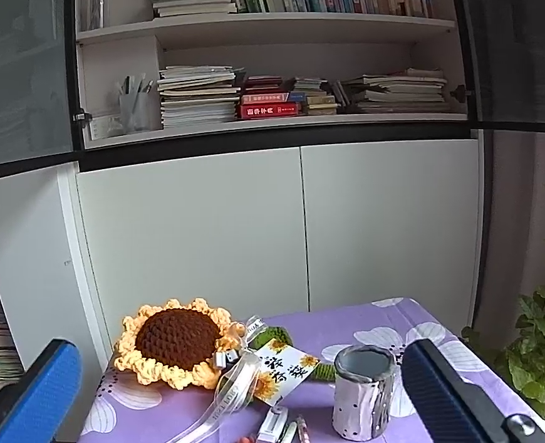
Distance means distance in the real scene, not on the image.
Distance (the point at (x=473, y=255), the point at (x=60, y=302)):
110.9 cm.
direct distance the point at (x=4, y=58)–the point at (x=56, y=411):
90.6 cm.
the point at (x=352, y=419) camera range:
38.6 cm.
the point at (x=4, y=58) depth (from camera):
66.3 cm.
